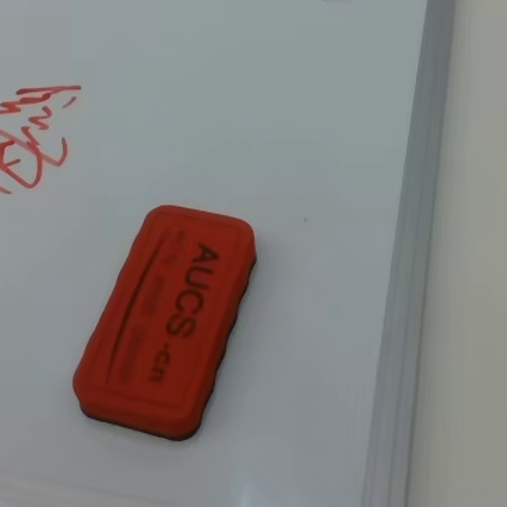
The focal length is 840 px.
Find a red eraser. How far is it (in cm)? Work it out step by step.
Position in the image: (168, 319)
Endpoints: (128, 428), (200, 211)
Span in pixels = √((200 - 128)² + (428 - 211)²) = 229 px
True span ≈ 11.2 cm
Depth = focal length · true span / span in pixels = 840 · 11.2 / 229 = 41.1 cm
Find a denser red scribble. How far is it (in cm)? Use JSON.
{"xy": [14, 165], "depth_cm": 48.3}
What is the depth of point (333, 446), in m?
0.369
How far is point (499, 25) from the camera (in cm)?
54.0
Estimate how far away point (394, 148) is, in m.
0.477
